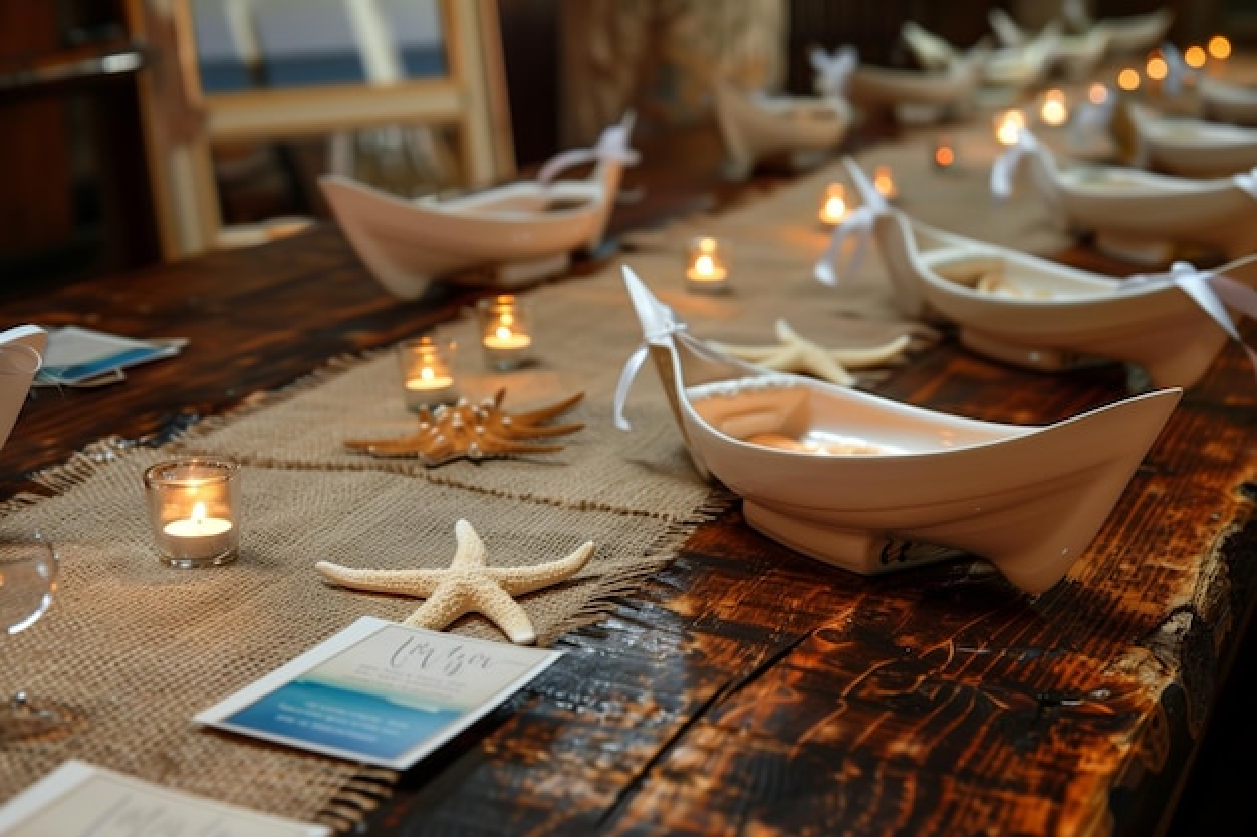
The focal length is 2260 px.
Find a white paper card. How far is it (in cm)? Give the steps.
Position in the image: (380, 693)
Endpoints: (199, 721), (561, 653)
Size in pixels = √((561 − 199)² + (721 − 653)²) = 368 px
Real size ≈ 16.3 cm
Distance = focal length × real size ÷ size in pixels = 2260 × 16.3 ÷ 368 = 100.1 cm
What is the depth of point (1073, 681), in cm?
102.4
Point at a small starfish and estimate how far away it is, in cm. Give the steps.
Position in the image: (466, 585)
Endpoints: (324, 577), (587, 563)
Size in pixels = √((587 − 324)² + (577 − 563)²) = 263 px
Real size ≈ 12.7 cm
Distance = focal length × real size ÷ size in pixels = 2260 × 12.7 ÷ 263 = 109.1 cm
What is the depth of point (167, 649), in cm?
106.0
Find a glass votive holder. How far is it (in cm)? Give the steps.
Position in the image: (193, 510)
Endpoints: (187, 458), (201, 565)
Size in pixels = √((201 − 187)² + (565 − 458)²) = 108 px
Real size ≈ 5.5 cm
Distance = focal length × real size ÷ size in pixels = 2260 × 5.5 ÷ 108 = 115.1 cm
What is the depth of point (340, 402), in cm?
144.0
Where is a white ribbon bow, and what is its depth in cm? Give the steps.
Position in the image: (852, 229)
Endpoints: (828, 284), (872, 183)
Size in pixels = √((872 − 828)² + (284 − 183)²) = 110 px
Real size ≈ 7.7 cm
Distance = focal length × real size ÷ size in pixels = 2260 × 7.7 ÷ 110 = 158.2 cm
